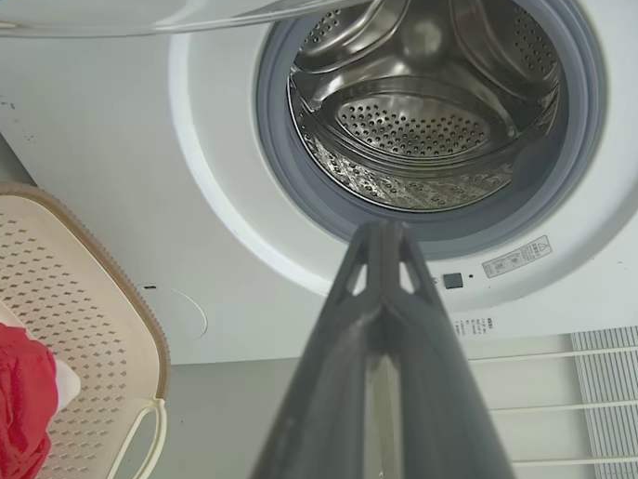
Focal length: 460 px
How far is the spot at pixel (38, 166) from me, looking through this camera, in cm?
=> roughly 56.9 centimeters
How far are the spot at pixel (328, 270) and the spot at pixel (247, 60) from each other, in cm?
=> roughly 26.8 centimeters
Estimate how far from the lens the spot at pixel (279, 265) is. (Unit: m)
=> roughly 0.586 meters
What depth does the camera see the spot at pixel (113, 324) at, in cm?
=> roughly 56.7 centimeters
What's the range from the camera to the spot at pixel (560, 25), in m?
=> roughly 0.363 meters
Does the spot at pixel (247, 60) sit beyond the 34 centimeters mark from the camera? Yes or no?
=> yes
